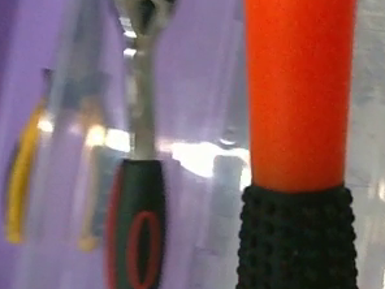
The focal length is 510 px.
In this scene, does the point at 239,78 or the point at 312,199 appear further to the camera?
the point at 239,78

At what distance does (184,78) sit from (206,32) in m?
0.03

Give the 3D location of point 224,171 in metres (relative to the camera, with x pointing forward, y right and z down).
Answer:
(0.280, 0.018, 0.014)

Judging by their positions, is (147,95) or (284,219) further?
(147,95)

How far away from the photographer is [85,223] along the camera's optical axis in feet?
0.98

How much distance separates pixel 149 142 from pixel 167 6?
0.05m

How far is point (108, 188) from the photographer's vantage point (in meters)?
0.30

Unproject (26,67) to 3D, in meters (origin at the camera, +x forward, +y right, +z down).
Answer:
(0.310, -0.093, -0.045)

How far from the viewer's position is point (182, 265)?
0.935 ft

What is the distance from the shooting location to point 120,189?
19.7cm

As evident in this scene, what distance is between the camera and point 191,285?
0.28 metres

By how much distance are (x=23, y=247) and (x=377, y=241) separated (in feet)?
0.65

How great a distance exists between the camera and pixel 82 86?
0.30 m

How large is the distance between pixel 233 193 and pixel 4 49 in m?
0.15

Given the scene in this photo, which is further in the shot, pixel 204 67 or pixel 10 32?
pixel 10 32

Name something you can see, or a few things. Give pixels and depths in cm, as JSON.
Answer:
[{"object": "pliers", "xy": [24, 169], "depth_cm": 29.8}, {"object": "orange-and-black screwdriver", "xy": [299, 72], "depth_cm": 4.7}, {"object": "wrench", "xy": [134, 203], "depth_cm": 19.5}]

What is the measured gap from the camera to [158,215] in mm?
197

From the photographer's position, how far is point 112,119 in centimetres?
29.5
